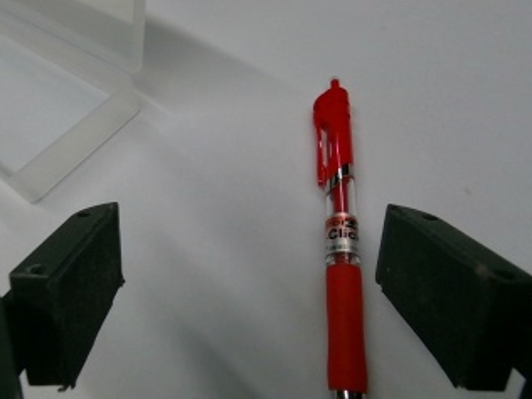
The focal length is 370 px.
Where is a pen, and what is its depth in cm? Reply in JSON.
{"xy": [345, 366], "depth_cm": 11.0}
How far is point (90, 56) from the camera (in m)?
0.209
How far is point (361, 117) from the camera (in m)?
0.170
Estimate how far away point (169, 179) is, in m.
0.160
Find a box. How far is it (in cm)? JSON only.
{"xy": [12, 66], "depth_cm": 21.1}
